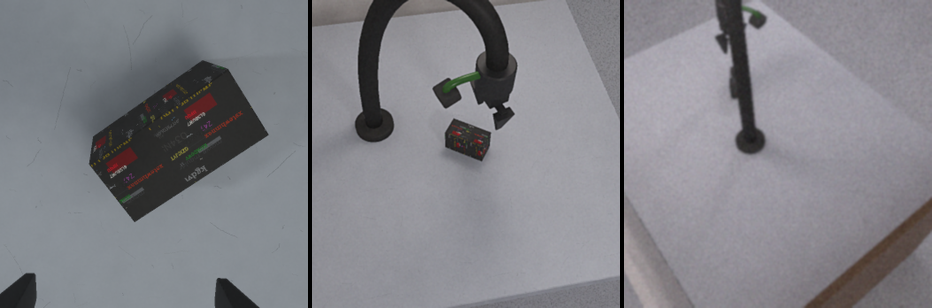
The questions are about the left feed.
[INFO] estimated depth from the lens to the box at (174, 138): 20.9 centimeters.
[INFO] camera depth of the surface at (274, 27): 25.3 centimeters.
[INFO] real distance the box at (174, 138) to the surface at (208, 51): 8.0 centimeters.
